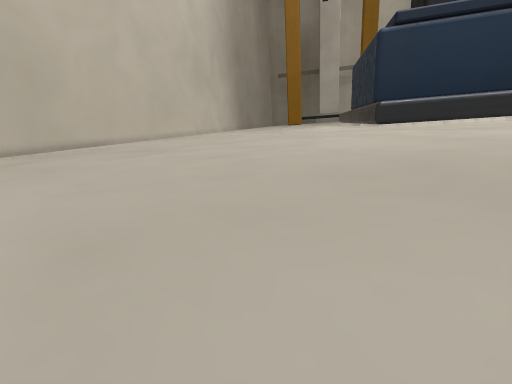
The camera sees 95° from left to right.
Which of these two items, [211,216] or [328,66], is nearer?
[211,216]

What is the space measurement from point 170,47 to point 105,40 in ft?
1.88

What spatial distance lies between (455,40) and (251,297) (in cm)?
217.0

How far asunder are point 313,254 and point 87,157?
0.59m

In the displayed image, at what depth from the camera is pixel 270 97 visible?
16.829 feet

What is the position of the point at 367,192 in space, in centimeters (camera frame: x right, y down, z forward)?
(6.5, 0.0, 13.8)

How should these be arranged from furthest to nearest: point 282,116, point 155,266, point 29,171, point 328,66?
1. point 282,116
2. point 328,66
3. point 29,171
4. point 155,266

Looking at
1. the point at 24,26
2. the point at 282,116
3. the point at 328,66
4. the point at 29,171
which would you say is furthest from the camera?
the point at 282,116

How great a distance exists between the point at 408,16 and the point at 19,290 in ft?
7.04

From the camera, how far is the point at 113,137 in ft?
3.72

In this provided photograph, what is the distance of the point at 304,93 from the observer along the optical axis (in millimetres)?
5039

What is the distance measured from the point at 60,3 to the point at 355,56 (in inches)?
197.15

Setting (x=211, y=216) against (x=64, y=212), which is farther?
(x=64, y=212)

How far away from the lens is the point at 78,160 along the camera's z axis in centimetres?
46.0

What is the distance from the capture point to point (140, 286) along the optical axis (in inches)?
2.66

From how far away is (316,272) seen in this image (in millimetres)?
68

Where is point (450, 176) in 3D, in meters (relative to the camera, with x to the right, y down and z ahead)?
(0.131, -0.010, 0.159)

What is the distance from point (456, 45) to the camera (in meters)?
1.51

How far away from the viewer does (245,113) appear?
328.4 cm

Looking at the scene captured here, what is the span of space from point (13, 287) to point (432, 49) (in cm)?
214.9

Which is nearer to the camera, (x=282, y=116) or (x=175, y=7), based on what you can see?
(x=175, y=7)

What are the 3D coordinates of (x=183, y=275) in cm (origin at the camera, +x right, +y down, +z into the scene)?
(-2.2, 2.5, 7.1)

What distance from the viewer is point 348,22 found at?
4.51 metres
